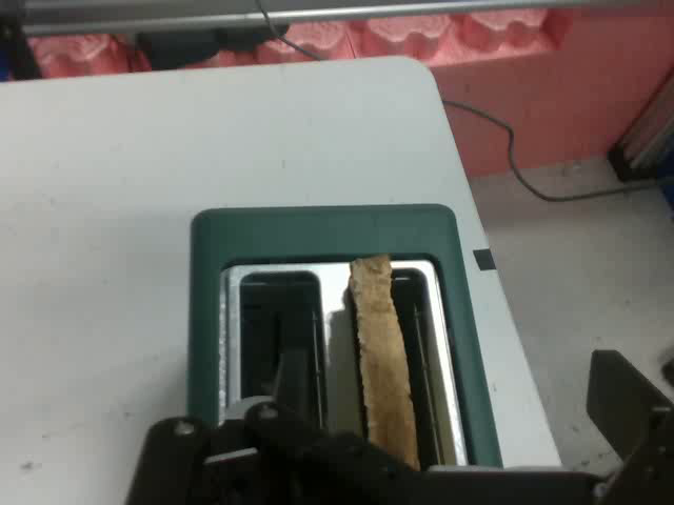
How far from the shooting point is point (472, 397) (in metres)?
0.27

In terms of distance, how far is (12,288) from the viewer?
450 mm

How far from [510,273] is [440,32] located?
46.0cm

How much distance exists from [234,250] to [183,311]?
7.17 inches

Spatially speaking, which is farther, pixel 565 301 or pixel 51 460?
pixel 565 301

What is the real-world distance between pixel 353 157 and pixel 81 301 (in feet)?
0.79

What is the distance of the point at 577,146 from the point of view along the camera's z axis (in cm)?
130.9

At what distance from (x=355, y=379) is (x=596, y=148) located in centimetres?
121.6

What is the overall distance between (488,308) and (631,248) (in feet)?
2.97

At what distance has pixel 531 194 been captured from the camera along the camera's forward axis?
129.7 centimetres

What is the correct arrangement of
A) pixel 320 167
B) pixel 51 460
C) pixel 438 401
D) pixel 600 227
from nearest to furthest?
pixel 438 401 → pixel 51 460 → pixel 320 167 → pixel 600 227

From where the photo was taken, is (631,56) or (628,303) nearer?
(631,56)

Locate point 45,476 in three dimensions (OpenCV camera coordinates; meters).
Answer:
(-0.177, 0.136, 0.389)

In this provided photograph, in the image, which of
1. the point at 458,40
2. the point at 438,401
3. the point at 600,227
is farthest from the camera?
the point at 600,227

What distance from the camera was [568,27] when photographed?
100.9cm

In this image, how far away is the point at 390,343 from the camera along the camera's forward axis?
21.7 centimetres

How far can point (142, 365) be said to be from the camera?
0.43 m

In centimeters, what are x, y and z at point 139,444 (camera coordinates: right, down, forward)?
(-12.4, 12.1, 40.3)

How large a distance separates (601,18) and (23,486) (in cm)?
99.8

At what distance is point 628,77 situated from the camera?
114.6cm

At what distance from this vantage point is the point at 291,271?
28.5 cm

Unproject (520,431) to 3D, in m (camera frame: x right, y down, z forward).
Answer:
(0.122, 0.121, 0.428)

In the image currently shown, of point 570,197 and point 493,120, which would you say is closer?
point 493,120
